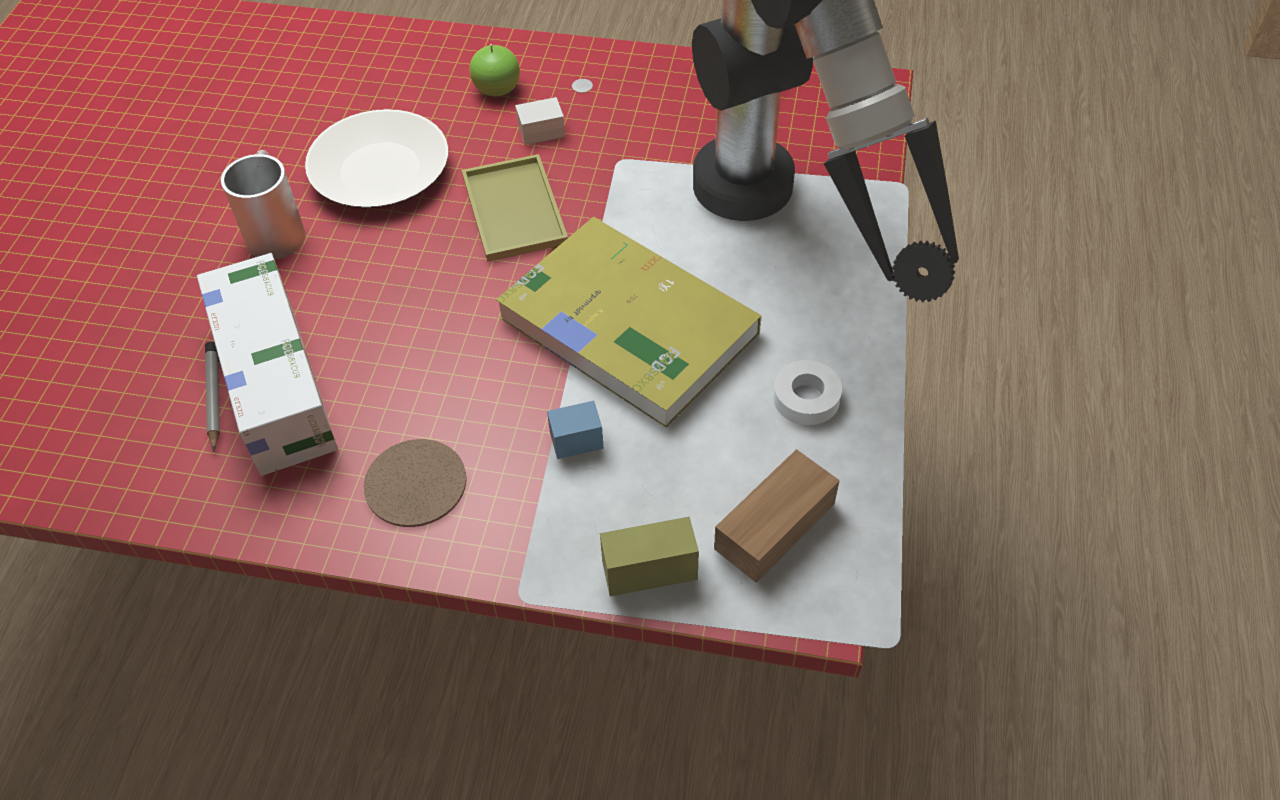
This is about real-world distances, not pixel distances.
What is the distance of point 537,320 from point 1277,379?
5.026 ft

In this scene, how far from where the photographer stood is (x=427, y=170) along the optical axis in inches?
54.44

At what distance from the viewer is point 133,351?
48.94 inches

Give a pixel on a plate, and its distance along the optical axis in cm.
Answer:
[376,158], 140.5 cm

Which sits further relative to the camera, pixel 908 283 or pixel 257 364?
pixel 257 364

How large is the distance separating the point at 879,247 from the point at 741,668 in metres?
0.95

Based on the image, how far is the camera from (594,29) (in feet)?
9.07

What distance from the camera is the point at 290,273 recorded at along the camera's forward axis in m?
1.30

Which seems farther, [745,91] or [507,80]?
[507,80]

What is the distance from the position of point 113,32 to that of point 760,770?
1.33 m

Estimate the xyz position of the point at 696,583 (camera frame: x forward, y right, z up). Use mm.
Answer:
(1071, 50, -163)

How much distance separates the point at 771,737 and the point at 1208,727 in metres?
0.64

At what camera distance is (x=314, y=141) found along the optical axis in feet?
4.58

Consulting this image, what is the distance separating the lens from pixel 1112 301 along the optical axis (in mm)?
2245

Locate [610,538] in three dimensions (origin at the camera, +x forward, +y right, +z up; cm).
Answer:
(104.1, -2.5, -12.0)

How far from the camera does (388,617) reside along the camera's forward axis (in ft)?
6.18

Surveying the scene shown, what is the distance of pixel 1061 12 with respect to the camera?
2769 mm

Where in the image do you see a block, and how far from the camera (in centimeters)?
(575,429), 112.8 centimeters

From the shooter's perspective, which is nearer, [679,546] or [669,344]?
[679,546]
